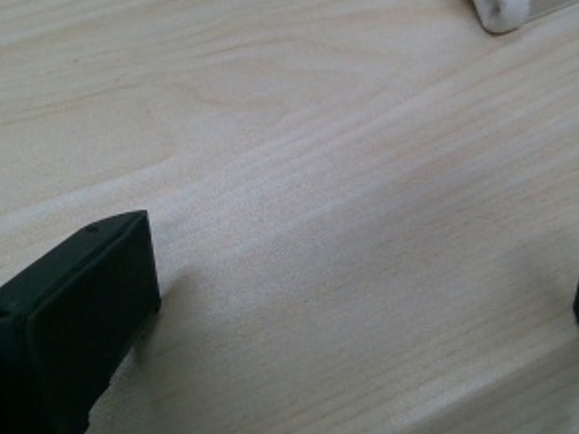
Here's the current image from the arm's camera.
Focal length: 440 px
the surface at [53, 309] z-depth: 6.4cm
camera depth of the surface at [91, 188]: 11.9cm
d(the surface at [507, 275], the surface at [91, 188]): 10.7cm
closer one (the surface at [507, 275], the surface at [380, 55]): the surface at [507, 275]
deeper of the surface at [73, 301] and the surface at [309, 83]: the surface at [309, 83]
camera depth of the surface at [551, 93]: 11.9cm
